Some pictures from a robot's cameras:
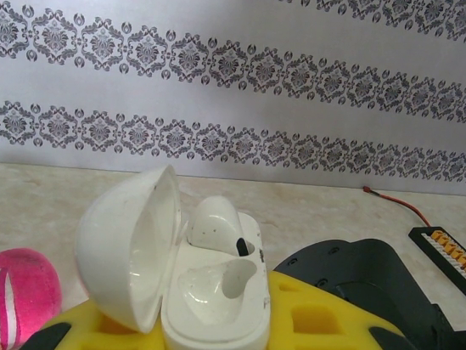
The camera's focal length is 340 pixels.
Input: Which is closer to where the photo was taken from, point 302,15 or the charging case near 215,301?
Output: charging case near 215,301
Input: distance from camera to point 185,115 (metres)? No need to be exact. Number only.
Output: 0.53
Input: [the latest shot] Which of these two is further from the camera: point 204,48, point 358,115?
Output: point 358,115
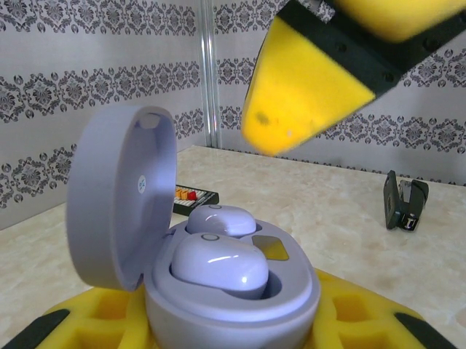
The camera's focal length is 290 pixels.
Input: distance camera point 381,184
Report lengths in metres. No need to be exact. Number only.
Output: 0.56
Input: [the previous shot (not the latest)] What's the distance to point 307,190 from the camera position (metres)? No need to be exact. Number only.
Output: 0.64
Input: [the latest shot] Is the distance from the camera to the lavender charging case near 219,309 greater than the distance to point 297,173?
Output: Nope
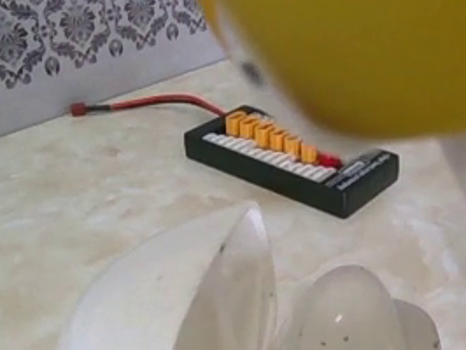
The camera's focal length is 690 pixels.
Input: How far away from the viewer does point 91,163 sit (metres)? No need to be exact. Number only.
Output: 0.52
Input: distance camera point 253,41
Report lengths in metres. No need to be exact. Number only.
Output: 0.03
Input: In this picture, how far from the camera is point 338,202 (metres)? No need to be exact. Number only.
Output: 0.43
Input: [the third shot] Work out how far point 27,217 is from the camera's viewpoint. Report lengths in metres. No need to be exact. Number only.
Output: 0.46
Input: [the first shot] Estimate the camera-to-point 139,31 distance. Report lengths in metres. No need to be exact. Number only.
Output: 0.44
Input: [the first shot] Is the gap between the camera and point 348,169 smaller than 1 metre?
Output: Yep
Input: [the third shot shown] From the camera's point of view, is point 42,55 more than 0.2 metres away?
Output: Yep
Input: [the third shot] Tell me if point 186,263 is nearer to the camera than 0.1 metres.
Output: Yep
